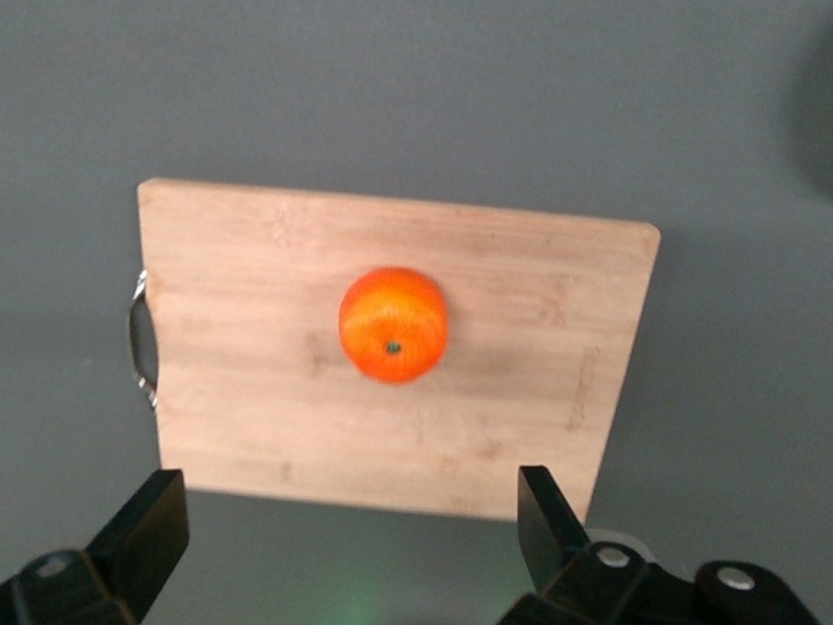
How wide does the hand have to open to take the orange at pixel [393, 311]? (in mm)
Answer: 63 mm.
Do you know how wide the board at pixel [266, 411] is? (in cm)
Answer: 32.6 cm.
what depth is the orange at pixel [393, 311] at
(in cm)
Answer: 32.3 cm.
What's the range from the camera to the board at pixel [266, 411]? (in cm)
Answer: 41.5 cm.
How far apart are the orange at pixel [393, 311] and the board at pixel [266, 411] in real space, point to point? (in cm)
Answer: 15.2 cm.
